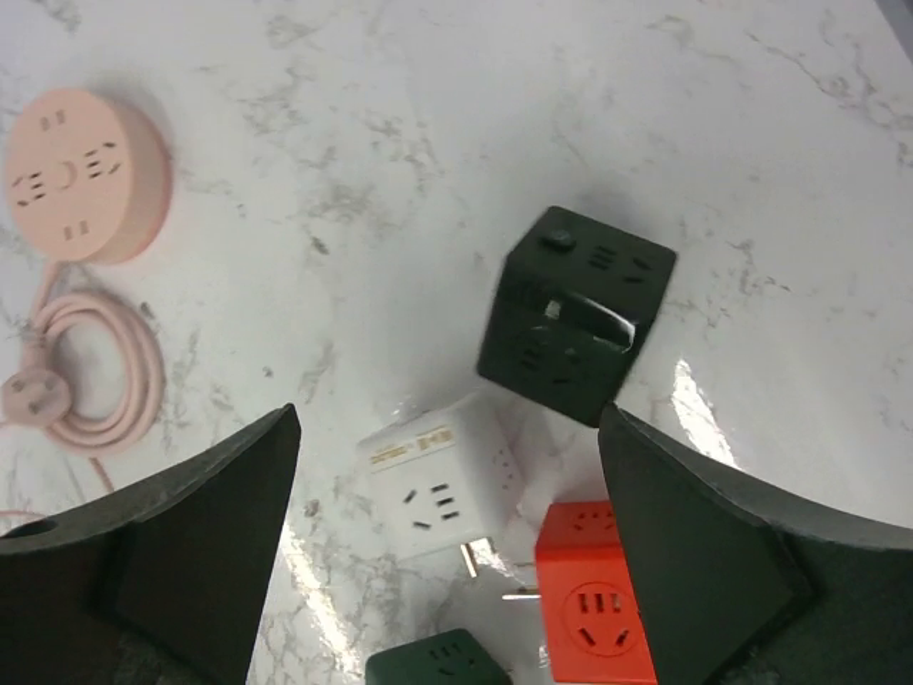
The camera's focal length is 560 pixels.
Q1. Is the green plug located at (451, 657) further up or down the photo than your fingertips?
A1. down

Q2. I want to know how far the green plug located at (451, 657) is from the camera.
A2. 27.0 centimeters

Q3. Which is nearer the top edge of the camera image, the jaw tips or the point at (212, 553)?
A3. the jaw tips

